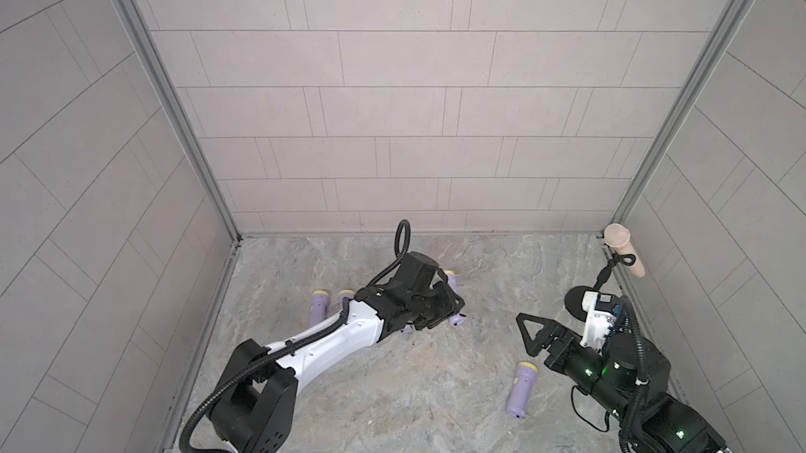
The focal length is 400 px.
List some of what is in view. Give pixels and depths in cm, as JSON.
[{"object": "beige microphone on stand", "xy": [617, 235], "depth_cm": 82.3}]
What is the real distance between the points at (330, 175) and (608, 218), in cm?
83.6
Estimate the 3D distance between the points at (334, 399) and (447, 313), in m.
0.345
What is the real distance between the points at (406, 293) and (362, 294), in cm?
7.4
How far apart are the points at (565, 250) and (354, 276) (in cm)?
62.5
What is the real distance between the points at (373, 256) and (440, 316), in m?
0.455
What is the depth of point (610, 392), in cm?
55.0
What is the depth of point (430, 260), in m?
0.695
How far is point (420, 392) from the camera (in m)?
0.896
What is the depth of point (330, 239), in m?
1.200
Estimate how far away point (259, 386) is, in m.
0.897
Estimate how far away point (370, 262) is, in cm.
113.7
